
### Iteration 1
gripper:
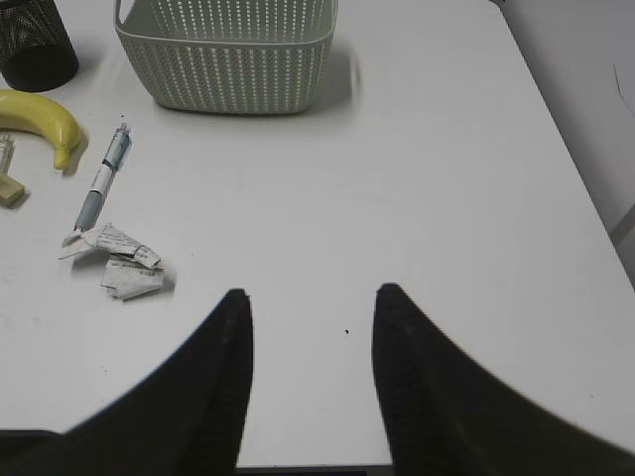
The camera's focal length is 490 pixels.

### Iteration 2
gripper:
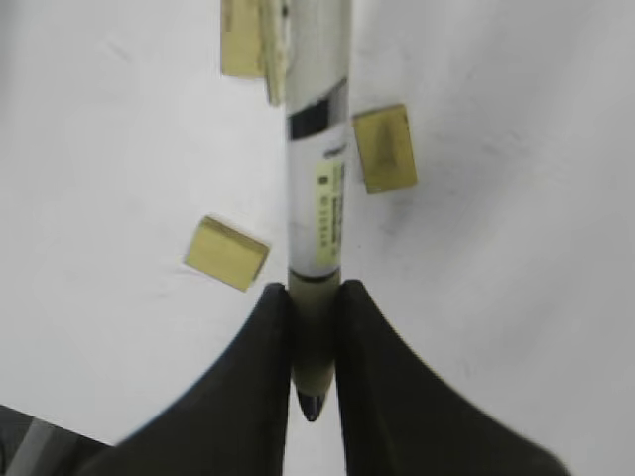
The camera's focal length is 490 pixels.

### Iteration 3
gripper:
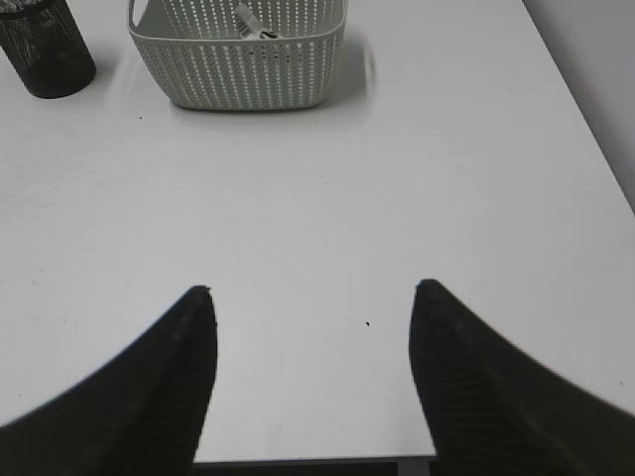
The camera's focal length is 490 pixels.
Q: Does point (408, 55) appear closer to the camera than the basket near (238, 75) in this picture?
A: no
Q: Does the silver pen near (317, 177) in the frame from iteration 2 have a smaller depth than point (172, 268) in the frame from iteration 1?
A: yes
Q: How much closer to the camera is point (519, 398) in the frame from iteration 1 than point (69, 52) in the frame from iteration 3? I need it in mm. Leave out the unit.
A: 441
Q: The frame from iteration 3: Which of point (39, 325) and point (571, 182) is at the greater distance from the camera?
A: point (571, 182)
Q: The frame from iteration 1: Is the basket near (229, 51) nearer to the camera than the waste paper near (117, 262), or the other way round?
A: waste paper
